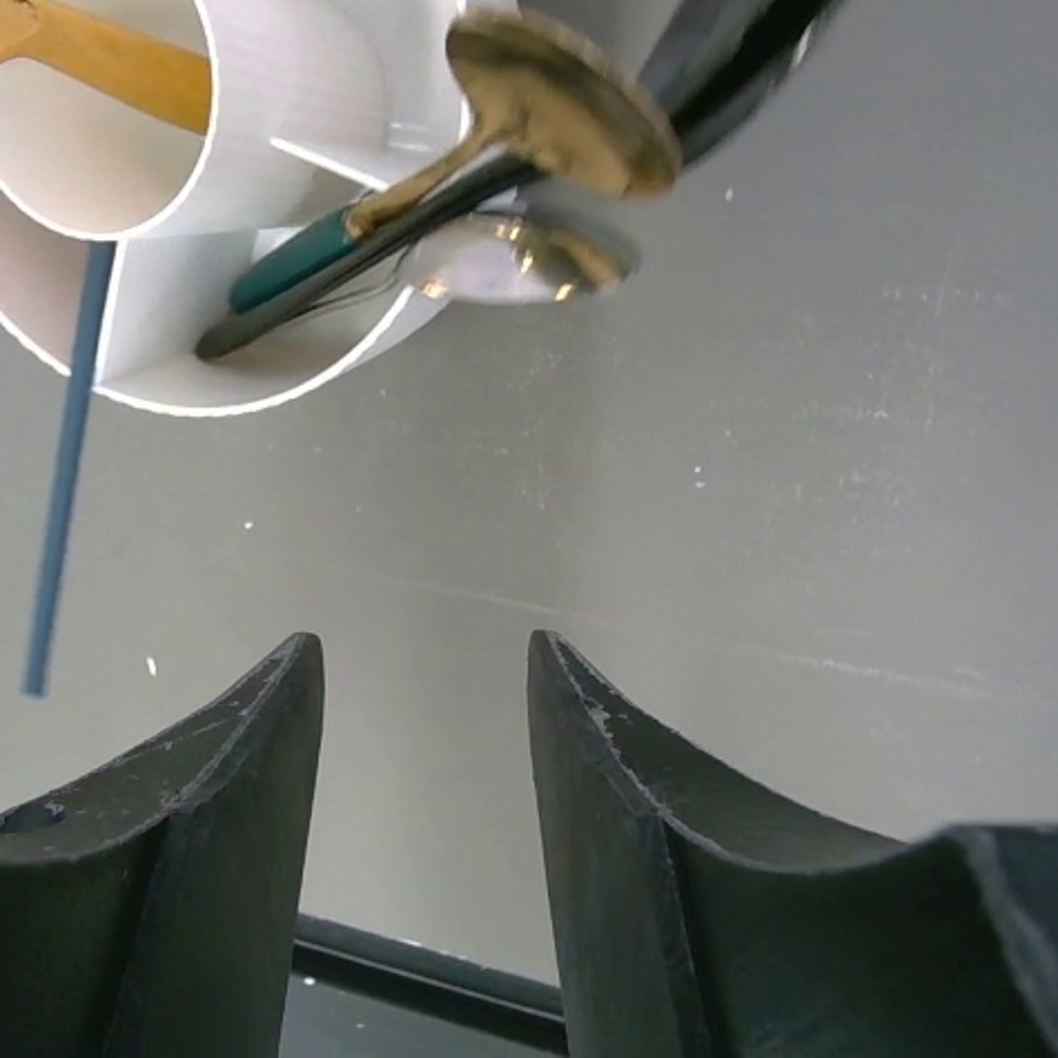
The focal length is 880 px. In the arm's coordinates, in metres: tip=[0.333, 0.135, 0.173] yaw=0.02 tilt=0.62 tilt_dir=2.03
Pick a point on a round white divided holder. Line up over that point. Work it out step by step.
Round white divided holder: pixel (174, 268)
Spot straight below the gripper: (566, 450)
Offset right in the image: about -0.085 m
Offset up in the image: about 0.060 m
Image right, in the arm's axes = (cos(yaw), sin(yaw)) = (cos(0.02), sin(0.02)) = (1.000, 0.020)
Image up, in the arm's axes = (-sin(yaw), cos(yaw)) = (-0.020, 1.000)
Move = offset right * image right + offset up * image up = -0.085 * (1.000, 0.020) + 0.060 * (-0.020, 1.000) = (-0.086, 0.058) m
New position = tip + move = (0.333, 0.135) + (-0.086, 0.058) = (0.247, 0.193) m
Length of the move = sqrt((-0.086)^2 + 0.058^2) = 0.104 m
Lined up already (within 0.02 m)? 0.104 >= 0.02, so no
